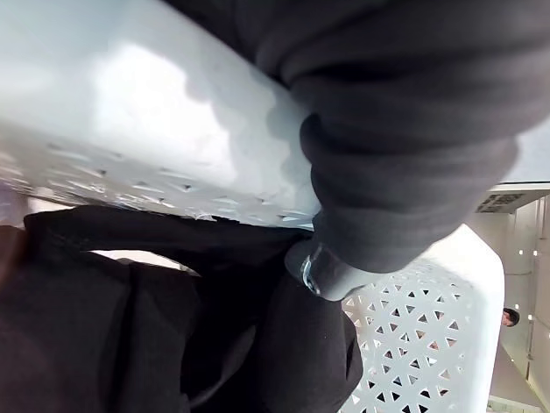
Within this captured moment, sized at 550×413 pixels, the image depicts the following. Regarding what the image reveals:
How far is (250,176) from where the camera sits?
2.52 inches

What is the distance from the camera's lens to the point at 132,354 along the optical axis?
0.267ft

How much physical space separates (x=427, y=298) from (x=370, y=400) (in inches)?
2.98

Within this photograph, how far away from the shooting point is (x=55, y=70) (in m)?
0.05

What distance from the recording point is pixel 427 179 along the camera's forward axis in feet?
0.17

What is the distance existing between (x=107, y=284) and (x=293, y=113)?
0.259ft

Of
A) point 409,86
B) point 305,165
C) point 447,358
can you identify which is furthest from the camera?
point 447,358

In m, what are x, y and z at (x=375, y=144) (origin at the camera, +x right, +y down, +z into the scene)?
(0.019, -0.012, 0.051)

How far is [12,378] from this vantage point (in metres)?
0.07

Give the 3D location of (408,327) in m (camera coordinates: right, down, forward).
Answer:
(0.087, 0.079, 0.168)

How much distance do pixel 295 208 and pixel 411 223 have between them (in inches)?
1.15

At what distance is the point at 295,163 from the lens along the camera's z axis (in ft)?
0.22

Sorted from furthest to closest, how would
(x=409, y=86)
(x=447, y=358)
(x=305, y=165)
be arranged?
(x=447, y=358)
(x=305, y=165)
(x=409, y=86)

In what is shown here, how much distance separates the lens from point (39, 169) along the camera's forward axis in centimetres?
7.5

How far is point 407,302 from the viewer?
17.2 cm

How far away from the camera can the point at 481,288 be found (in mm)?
141

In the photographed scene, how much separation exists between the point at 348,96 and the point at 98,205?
91 mm

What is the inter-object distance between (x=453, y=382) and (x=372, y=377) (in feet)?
0.15

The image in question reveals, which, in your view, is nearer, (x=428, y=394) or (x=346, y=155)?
(x=346, y=155)

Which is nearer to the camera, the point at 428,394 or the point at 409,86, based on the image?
the point at 409,86

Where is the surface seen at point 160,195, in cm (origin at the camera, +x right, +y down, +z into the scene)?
(-3.4, -0.3, 7.9)

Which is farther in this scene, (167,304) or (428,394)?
(428,394)

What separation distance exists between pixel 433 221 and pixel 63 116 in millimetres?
78
